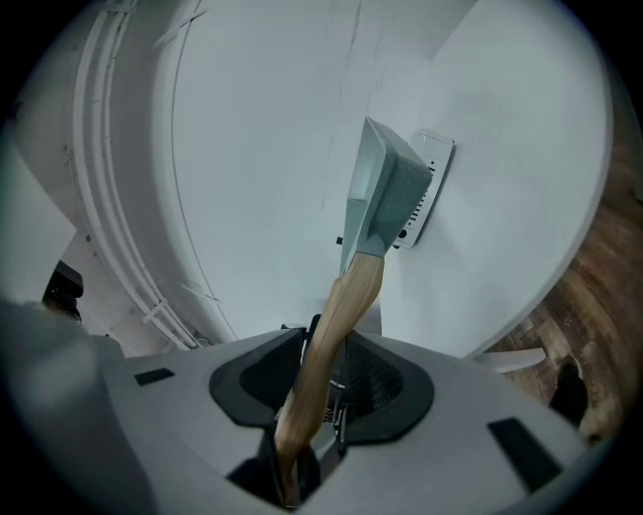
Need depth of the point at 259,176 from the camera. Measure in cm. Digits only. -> 70
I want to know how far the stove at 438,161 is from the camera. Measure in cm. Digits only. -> 23
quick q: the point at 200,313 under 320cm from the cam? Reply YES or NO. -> YES
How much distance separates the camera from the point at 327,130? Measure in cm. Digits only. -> 51
